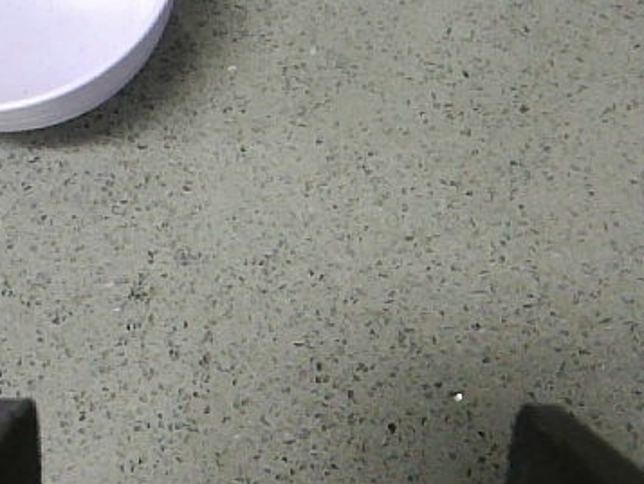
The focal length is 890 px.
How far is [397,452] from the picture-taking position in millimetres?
316

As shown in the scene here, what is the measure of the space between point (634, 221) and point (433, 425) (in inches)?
4.41

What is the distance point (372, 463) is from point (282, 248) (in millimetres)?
86

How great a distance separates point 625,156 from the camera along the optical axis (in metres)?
0.36

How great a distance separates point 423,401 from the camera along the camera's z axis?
0.32m

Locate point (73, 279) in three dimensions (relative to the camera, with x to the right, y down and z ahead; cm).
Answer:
(-9.4, 1.4, 33.3)

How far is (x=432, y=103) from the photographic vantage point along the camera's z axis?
1.194 ft

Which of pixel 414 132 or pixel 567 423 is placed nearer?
pixel 567 423

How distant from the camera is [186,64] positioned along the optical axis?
36.6 centimetres

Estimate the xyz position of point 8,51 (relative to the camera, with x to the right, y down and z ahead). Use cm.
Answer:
(-12.7, -7.7, 35.6)

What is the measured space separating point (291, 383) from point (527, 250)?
0.10 meters

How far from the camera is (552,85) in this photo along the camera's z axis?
36.8 cm

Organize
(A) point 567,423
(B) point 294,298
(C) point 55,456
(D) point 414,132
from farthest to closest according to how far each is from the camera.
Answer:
(D) point 414,132, (B) point 294,298, (C) point 55,456, (A) point 567,423

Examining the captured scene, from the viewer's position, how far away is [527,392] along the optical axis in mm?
325

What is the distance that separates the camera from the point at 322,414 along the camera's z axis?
1.047ft

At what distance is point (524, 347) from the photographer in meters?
0.33

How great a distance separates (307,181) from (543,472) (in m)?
0.25

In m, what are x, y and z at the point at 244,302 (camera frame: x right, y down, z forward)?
(-0.029, 0.023, 0.332)

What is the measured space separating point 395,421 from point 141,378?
0.09 m

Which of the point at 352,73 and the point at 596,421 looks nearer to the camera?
the point at 596,421

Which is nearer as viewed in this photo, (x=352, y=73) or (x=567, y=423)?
(x=567, y=423)

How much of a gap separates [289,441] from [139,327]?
69 mm

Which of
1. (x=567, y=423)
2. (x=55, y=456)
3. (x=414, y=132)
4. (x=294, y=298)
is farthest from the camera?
(x=414, y=132)
